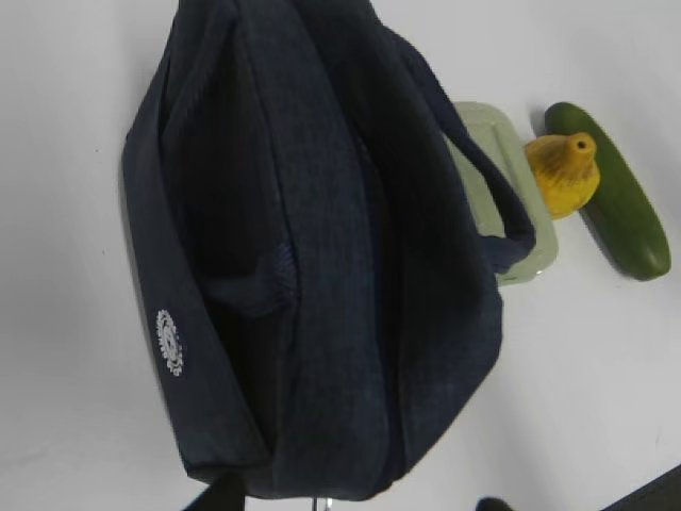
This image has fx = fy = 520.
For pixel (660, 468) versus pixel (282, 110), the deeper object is pixel (660, 468).
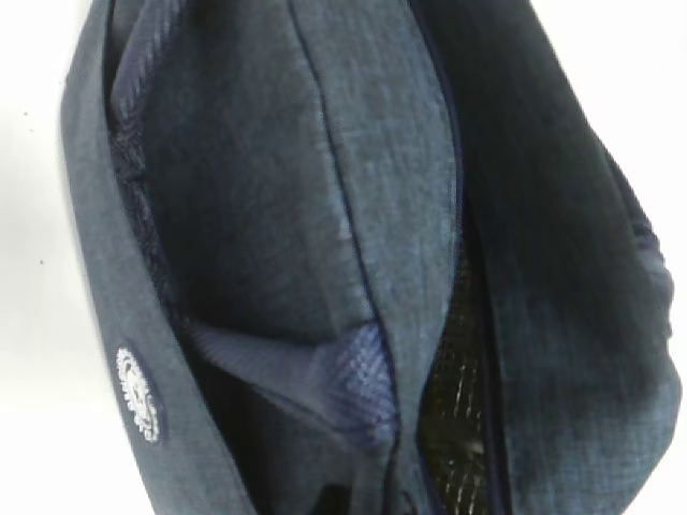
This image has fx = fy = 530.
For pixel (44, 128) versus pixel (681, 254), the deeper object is pixel (681, 254).
